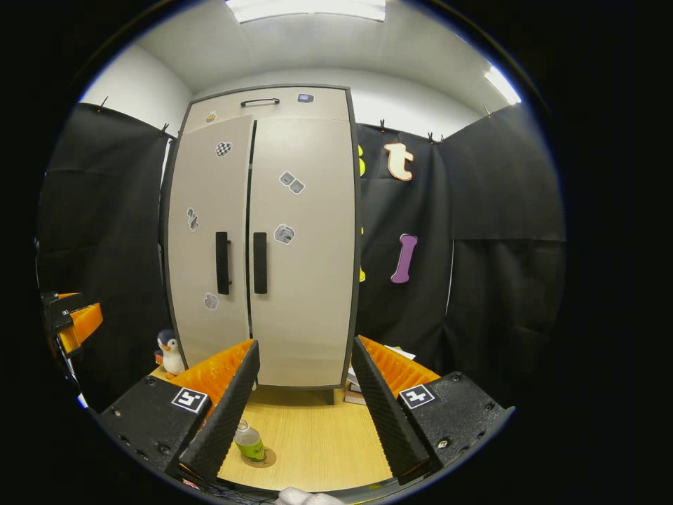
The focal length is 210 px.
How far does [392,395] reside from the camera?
0.074 m

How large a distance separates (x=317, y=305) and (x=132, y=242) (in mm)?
1054

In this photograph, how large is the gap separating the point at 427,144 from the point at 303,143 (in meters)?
1.071

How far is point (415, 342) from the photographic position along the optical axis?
1148 millimetres

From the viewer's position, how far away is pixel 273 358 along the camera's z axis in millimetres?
460

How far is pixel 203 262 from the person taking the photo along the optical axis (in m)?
0.429

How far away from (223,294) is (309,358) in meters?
0.287

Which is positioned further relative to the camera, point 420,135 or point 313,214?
point 420,135

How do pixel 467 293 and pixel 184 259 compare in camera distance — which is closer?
pixel 184 259

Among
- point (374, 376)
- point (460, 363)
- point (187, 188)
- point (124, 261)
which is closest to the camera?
point (374, 376)

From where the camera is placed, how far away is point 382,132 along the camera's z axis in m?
1.030

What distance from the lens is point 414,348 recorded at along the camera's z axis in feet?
3.772

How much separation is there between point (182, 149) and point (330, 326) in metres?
0.696

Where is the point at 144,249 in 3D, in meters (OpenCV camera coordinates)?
(-1.028, -0.051, 0.786)

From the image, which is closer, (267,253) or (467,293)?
(267,253)

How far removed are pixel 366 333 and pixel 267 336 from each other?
0.784 m

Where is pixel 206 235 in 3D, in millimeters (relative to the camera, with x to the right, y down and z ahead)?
(-298, -52, 426)

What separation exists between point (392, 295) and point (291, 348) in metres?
0.766

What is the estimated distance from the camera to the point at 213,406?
0.056 m

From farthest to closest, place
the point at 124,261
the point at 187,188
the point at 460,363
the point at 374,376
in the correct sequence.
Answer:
the point at 460,363 → the point at 124,261 → the point at 187,188 → the point at 374,376

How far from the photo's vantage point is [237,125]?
1.365ft

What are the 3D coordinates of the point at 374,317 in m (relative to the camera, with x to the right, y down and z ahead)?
(0.216, 0.393, 1.102)

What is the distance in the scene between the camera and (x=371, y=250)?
1.068 m
